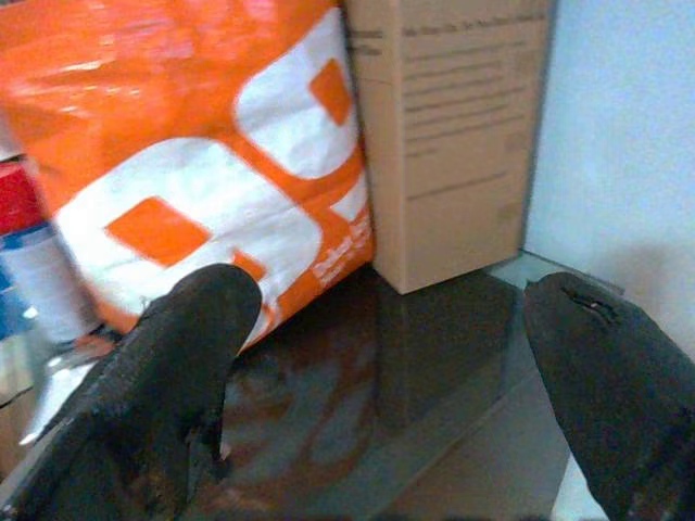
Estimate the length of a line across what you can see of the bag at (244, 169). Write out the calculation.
Physical size ≈ 29.1 cm
Edges: (38, 169), (364, 169)
Apparent size = 364 − 38 = 326 px
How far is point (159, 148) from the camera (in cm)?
34.2
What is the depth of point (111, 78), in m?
0.32
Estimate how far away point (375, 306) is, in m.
0.49
